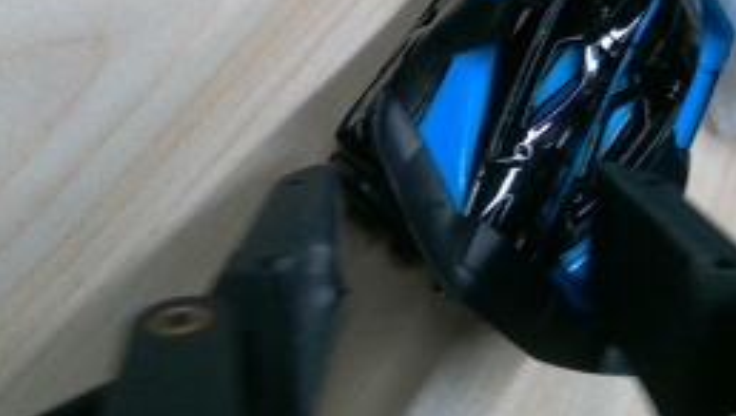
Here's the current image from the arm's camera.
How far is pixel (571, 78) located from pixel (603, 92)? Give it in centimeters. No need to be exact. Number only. 1
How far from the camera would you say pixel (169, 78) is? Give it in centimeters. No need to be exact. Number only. 12
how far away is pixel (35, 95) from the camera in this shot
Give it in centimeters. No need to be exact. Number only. 11
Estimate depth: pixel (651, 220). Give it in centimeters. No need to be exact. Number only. 8
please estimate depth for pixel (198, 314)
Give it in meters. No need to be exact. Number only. 0.07
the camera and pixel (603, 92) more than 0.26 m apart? no
